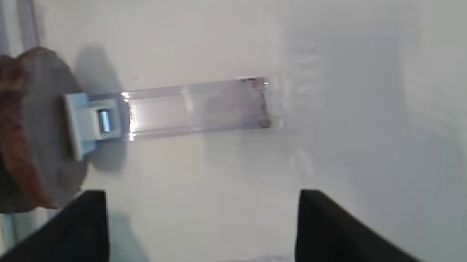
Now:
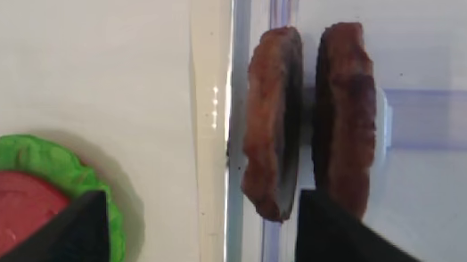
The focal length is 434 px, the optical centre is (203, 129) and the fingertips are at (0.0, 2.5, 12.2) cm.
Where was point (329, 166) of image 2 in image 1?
[4, 163]
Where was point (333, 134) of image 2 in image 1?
out of view
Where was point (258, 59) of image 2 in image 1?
out of view
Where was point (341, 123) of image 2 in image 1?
[0, 129]
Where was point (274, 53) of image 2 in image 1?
out of view
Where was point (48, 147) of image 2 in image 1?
out of view
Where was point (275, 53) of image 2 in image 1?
out of view
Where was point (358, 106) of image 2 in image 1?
[4, 115]
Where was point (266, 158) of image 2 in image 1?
out of view
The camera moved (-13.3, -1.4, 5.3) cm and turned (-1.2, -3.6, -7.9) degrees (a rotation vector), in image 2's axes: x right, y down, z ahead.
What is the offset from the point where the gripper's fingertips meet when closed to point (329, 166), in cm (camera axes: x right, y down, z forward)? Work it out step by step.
Same point in image 1: (4, 163)
Lens distortion: small
With the camera's turn undone = (4, 163) rotated by (1.2, 3.6, 7.9) degrees = (34, 128)
Shift in x = 34 - 329 = -295 px
Pixels from centre = 34 - 203 = -169 px
Depth = (focal length * move right - pixels from centre * move ahead) / shift = (434 * (-13.3) - (-169) * 5.3) / (-295) = (-5772.2 - (-895.7)) / (-295) = -4876.5 / (-295) = 16.5 cm
Right of the camera = (x - centre x) * depth / focal length = (329 - 203) * 16.5 / 434 = 4.8 cm
Down from the camera = (y - centre y) * depth / focal length = (166 - 129) * 16.5 / 434 = 1.4 cm
Offset = (right, down, depth) - fingertips = (4.8, 1.4, 16.5) - (0.0, 2.5, 12.2) = (4.8, -1.1, 4.3) cm
Between the fingers? no
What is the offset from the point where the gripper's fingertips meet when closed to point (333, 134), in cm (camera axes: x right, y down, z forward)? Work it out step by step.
Same point in image 1: out of view, so can't triangulate
Estimated depth ~ 16.4 cm
Right of the camera = (x - centre x) * depth / focal length = (333 - 203) * 16.4 / 434 = 4.9 cm
Down from the camera = (y - centre y) * depth / focal length = (134 - 129) * 16.4 / 434 = 0.2 cm
Offset = (right, down, depth) - fingertips = (4.9, 0.2, 16.4) - (0.0, 2.5, 12.2) = (4.9, -2.3, 4.2) cm
Between the fingers? no
